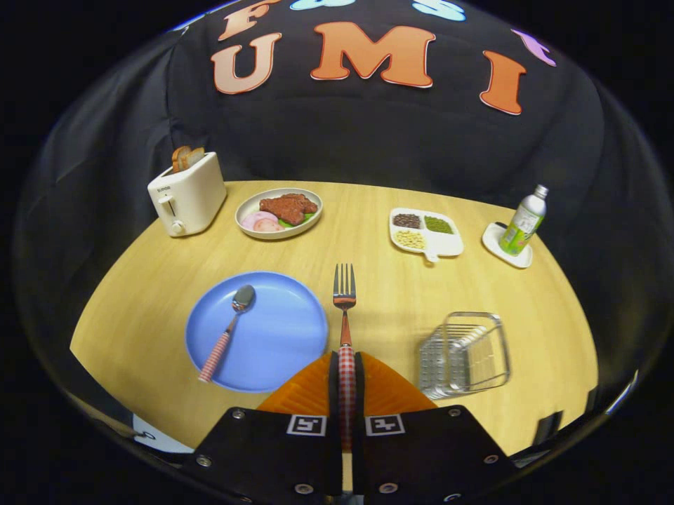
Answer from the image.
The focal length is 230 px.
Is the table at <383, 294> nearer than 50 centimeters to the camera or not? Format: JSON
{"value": true}

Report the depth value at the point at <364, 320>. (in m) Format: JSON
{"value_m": 0.313}

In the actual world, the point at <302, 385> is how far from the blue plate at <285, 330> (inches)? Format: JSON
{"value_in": 8.4}

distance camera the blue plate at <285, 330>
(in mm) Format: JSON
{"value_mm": 295}

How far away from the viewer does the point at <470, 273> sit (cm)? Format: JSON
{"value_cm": 38.7}

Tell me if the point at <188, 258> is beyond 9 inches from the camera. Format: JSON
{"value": true}

